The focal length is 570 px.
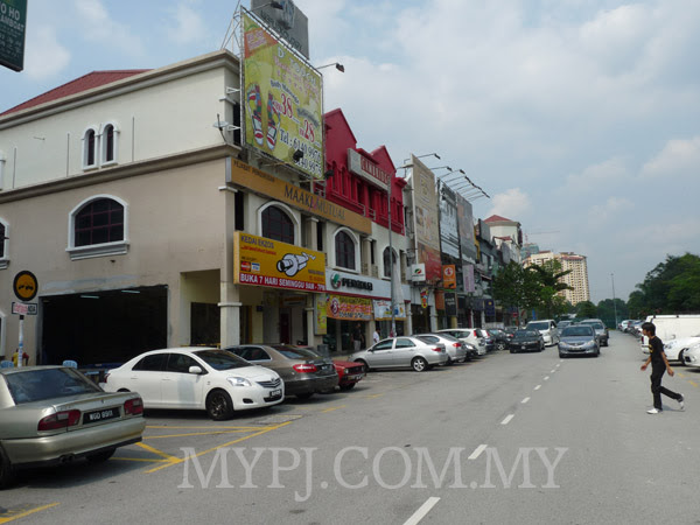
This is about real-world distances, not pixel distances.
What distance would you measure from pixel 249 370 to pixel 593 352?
801 inches

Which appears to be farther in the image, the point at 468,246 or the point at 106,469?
the point at 468,246

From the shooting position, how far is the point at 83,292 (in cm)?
2389

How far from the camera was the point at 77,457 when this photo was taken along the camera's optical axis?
680 centimetres

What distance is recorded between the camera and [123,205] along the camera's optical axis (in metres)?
23.7

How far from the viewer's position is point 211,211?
21531 mm

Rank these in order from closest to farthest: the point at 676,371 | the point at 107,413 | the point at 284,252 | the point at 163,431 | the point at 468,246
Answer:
the point at 107,413 < the point at 163,431 < the point at 676,371 < the point at 284,252 < the point at 468,246

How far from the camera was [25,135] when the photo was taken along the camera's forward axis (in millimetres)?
27000

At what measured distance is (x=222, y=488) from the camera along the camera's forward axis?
251 inches

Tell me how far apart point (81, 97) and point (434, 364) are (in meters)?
19.4

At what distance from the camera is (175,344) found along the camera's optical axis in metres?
20.9

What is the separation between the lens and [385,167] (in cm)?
3912

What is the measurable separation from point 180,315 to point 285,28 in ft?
44.9

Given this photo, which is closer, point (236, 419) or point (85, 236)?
point (236, 419)

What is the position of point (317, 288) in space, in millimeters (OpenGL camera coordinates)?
(-1474, -1206, -26047)

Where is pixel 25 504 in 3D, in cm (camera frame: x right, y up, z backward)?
(-350, -261, -611)

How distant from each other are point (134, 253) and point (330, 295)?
954 cm

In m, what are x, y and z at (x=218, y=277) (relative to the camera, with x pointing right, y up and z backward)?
(-5.45, -0.61, -23.55)

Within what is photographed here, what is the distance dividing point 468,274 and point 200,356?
4414cm

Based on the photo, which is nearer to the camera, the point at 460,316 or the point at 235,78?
the point at 235,78

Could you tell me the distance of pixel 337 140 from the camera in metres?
31.6

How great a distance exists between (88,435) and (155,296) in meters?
18.5

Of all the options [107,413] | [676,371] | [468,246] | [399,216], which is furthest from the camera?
[468,246]
